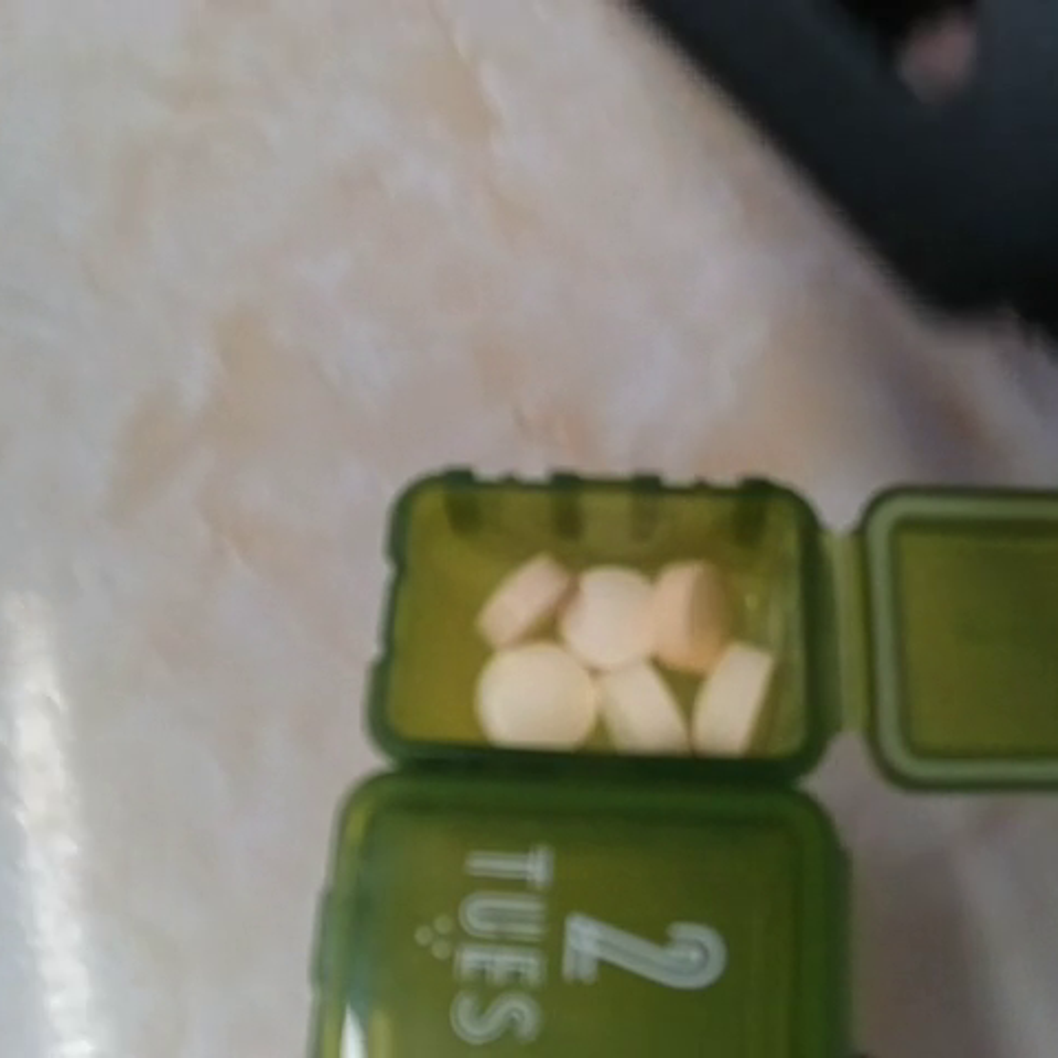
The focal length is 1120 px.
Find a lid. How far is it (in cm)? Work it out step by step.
Position in the image: (505, 915)
Edges: (322, 913), (845, 913)
Span in pixels = 845 − 322 = 523 px
Actual span ≈ 4.0 cm
Depth = focal length × actual span / span in pixels = 1120 × 4.0 / 523 = 8.6 cm
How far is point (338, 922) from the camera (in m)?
0.084
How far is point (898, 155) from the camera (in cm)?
6.9
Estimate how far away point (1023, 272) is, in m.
0.067
